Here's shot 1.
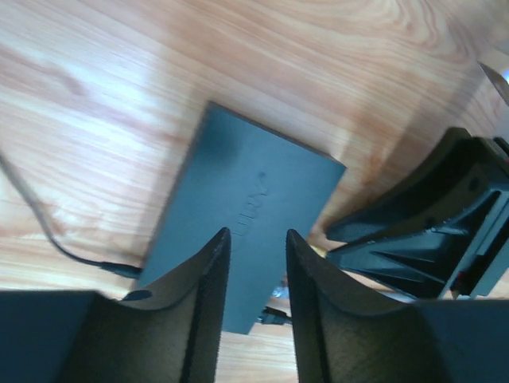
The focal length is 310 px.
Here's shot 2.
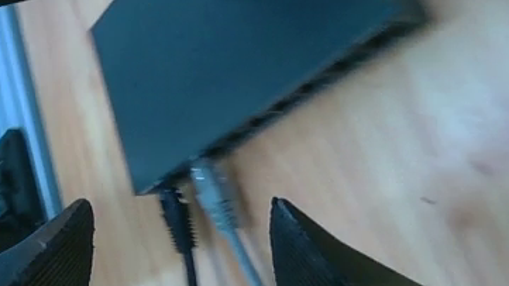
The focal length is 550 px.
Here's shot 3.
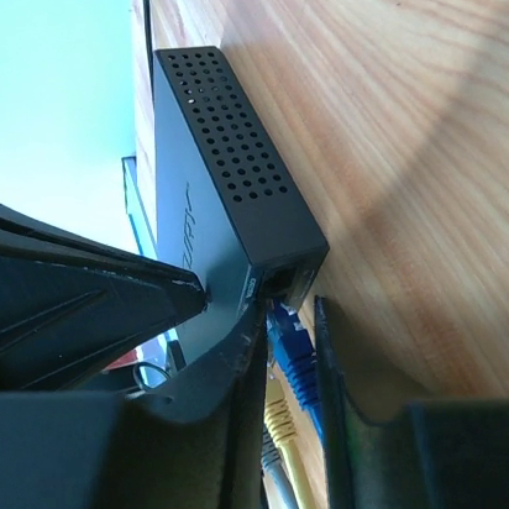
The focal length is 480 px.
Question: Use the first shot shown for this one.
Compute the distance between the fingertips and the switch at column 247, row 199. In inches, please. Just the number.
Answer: 2.2

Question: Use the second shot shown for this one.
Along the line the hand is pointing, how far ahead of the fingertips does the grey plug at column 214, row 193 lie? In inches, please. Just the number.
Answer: 2.3

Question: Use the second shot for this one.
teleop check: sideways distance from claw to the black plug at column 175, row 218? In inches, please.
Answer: left by 0.2

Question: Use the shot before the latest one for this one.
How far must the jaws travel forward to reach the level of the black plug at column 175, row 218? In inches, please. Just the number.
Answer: 2.3

